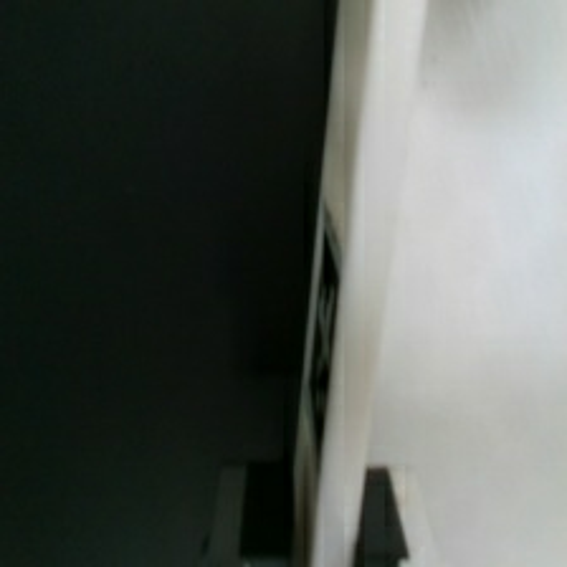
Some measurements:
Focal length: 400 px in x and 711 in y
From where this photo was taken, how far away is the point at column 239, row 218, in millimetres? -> 85mm
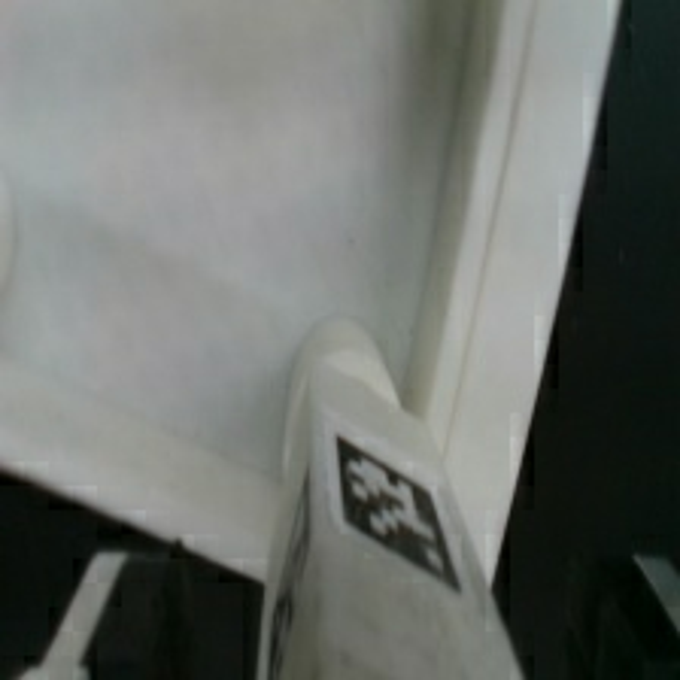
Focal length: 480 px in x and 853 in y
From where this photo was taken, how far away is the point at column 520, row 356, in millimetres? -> 126mm
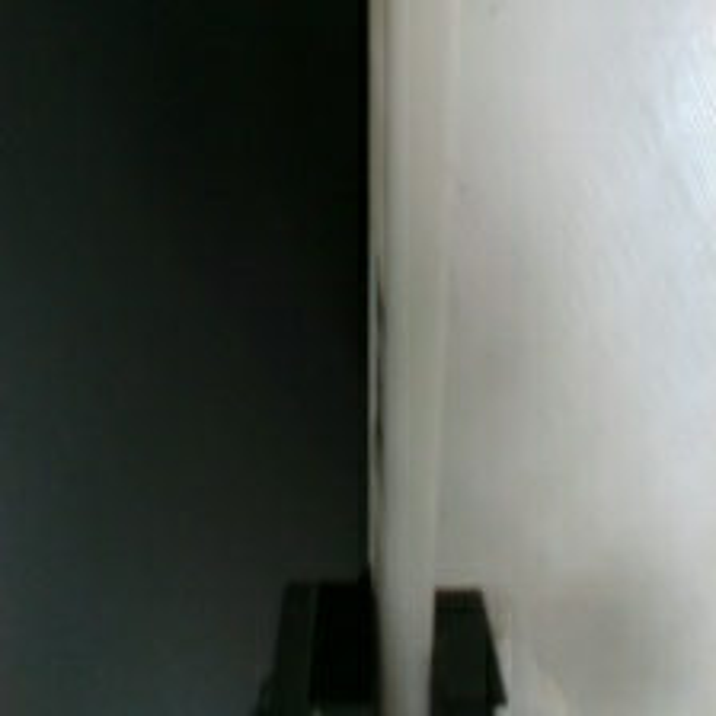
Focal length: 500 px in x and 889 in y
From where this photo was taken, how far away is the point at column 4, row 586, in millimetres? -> 114mm
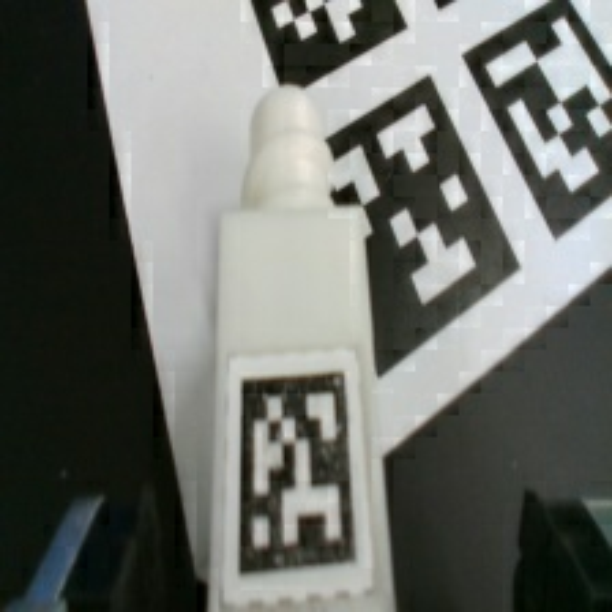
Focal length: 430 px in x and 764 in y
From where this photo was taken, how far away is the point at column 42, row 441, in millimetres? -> 107mm
